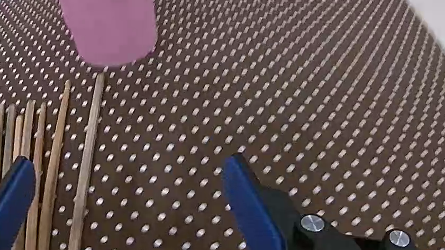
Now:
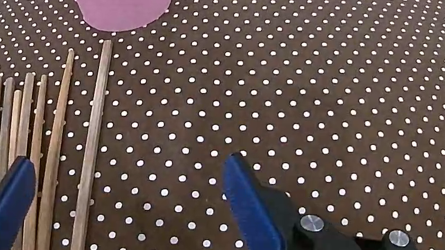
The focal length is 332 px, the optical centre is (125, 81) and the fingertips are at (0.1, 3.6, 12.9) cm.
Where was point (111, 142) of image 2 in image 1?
[103, 162]
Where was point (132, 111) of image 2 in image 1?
[121, 135]
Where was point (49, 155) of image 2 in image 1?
[48, 172]
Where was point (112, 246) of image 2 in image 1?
[104, 249]
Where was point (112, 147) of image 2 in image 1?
[104, 166]
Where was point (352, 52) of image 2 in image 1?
[331, 89]
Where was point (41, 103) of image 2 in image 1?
[40, 128]
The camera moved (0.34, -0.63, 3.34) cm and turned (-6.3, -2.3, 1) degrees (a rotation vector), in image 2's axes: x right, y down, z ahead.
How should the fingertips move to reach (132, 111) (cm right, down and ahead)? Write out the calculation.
Match in image 1: (121, 135)
Lens distortion: too large to triangulate
Depth by eye ≈ 22.4 cm
Right of the camera = (x − centre x) × depth / focal length = (132 − 125) × 22.4 / 332 = 0.5 cm
Down from the camera = (y − centre y) × depth / focal length = (111 − 81) × 22.4 / 332 = 2.0 cm
Offset = (right, down, depth) − fingertips = (0.5, 2.0, 22.4) − (0.1, 3.6, 12.9) = (0.4, -1.6, 9.5) cm
Between the fingers? no
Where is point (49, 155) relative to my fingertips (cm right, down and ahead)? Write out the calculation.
Match in image 1: (48, 172)
Lens distortion: too large to triangulate
Depth by eye ≈ 20.7 cm
Right of the camera ≈ -4.9 cm
Down from the camera ≈ 4.8 cm
Offset = (right, down, depth) − fingertips = (-4.9, 4.8, 20.7) − (0.1, 3.6, 12.9) = (-5.0, 1.2, 7.8) cm
Between the fingers? no
